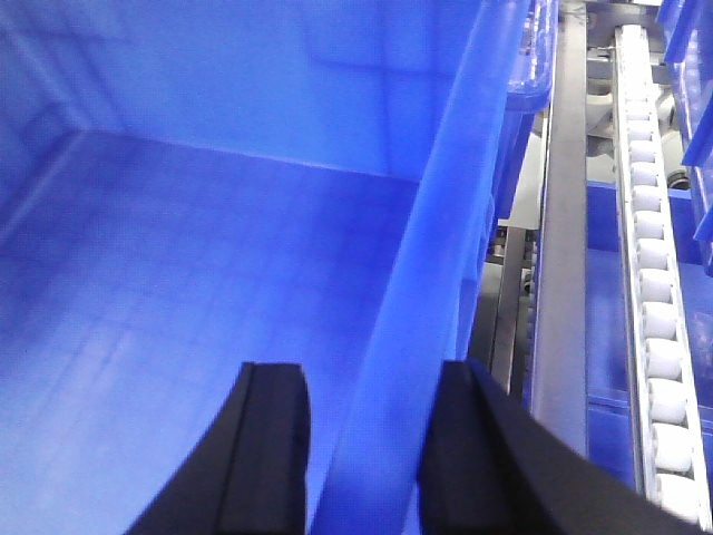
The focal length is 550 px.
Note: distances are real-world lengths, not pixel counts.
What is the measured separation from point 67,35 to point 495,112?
1.009ft

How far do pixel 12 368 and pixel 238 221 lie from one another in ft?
0.467

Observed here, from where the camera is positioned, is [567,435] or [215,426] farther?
[567,435]

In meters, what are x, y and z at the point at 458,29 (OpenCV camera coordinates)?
(0.052, -0.114, 0.284)

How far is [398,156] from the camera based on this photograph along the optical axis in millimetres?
327

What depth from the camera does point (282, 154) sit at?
0.345 m

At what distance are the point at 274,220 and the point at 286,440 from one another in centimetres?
25.6

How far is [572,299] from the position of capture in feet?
1.299

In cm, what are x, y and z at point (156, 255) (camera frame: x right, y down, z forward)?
(-11.9, 0.3, 32.6)

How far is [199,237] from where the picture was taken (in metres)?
0.330

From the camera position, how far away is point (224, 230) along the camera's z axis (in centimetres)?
33.1

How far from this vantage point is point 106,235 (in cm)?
34.6

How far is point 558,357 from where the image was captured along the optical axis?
364mm

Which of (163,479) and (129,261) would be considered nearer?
(163,479)

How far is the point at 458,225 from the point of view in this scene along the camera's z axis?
135 millimetres

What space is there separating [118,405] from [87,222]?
0.435 feet

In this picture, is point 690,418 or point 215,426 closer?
point 215,426
